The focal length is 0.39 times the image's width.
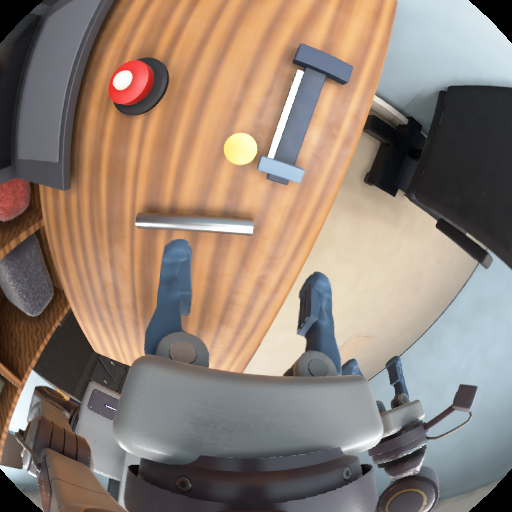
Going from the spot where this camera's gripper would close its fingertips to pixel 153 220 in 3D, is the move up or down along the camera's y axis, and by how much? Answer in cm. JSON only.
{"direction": "up", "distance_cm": 6.1}

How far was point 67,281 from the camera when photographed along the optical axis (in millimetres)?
363

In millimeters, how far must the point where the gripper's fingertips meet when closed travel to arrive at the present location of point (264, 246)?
202

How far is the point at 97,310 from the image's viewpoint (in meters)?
0.416

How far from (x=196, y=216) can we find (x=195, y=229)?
0.061 feet

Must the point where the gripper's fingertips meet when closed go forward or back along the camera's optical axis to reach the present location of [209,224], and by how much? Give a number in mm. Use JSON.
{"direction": "forward", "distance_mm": 150}

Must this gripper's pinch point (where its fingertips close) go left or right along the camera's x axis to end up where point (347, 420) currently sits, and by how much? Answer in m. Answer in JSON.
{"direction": "right", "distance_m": 0.028}

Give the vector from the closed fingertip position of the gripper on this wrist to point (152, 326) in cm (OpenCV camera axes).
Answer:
(-3.4, 1.7, -6.0)

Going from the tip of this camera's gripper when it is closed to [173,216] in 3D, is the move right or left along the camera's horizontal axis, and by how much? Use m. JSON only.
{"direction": "left", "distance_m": 0.115}

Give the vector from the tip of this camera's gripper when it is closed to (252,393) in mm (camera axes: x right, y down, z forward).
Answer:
(3, 24, -83)

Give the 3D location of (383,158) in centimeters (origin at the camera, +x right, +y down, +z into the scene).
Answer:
(65.9, -50.4, 80.5)

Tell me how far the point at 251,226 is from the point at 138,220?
172 millimetres

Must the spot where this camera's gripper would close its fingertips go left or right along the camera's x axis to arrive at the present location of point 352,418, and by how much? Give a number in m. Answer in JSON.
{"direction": "right", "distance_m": 0.030}

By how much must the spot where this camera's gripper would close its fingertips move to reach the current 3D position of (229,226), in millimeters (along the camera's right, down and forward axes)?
(-33, -50, 152)

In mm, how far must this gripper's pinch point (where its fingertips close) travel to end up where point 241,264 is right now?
218

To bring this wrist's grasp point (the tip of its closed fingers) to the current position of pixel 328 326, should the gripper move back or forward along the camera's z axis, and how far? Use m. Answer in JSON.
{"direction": "back", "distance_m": 0.033}

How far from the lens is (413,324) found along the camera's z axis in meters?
1.835

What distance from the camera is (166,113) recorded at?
20.6 cm

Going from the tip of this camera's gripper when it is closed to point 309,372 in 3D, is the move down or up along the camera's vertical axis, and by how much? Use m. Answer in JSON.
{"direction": "down", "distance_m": 0.034}
